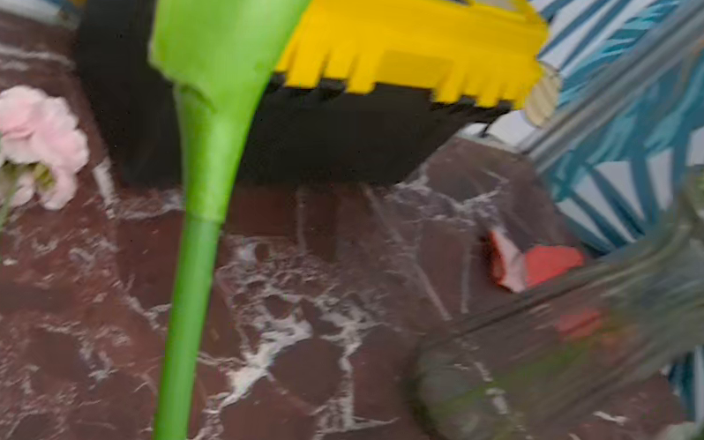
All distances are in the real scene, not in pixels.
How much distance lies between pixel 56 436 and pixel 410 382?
290mm

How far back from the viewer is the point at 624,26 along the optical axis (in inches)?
34.64

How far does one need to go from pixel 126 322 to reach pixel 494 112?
365 mm

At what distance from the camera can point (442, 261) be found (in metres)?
0.64

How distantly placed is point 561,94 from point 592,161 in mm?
97

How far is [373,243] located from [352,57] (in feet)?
0.70

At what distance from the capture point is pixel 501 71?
0.54m

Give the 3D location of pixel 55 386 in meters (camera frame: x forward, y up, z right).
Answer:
(0.293, -0.087, -0.162)

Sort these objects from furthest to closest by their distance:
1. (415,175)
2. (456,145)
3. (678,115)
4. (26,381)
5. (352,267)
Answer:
(678,115) > (456,145) > (415,175) > (352,267) > (26,381)

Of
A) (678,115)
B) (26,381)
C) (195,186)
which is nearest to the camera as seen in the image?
(195,186)

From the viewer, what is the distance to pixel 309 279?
0.49 meters

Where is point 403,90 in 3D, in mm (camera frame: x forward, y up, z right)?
(469, 86, 30)

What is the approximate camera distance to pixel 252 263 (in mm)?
459

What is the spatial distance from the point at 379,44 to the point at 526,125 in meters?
0.57

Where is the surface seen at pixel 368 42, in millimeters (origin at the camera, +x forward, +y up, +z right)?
(408, 104, 5)

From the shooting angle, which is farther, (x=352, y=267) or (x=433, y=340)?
(x=352, y=267)

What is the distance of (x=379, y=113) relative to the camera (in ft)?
1.60

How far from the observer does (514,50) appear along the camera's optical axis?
1.777ft

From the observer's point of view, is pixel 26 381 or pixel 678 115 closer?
pixel 26 381

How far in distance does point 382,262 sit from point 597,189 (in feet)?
1.56

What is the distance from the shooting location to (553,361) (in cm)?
43.6

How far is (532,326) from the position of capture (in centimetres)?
44.4

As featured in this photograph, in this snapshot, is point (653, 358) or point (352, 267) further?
point (352, 267)
